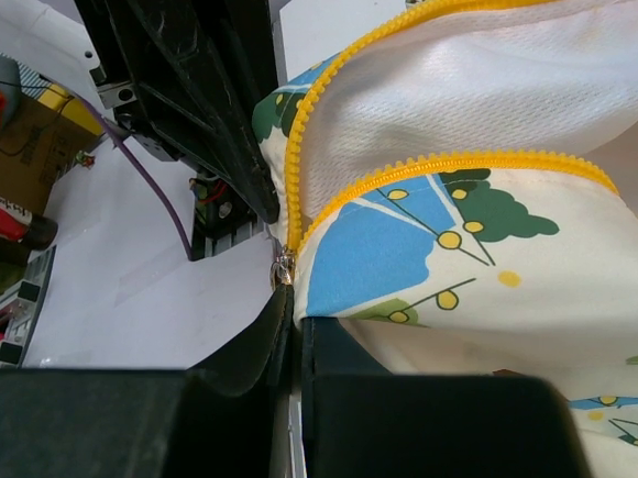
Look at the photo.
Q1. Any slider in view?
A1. Yes

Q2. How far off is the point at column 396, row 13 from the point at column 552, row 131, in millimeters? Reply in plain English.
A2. Going straight from the point at column 552, row 131 to the point at column 396, row 13 covers 405 mm.

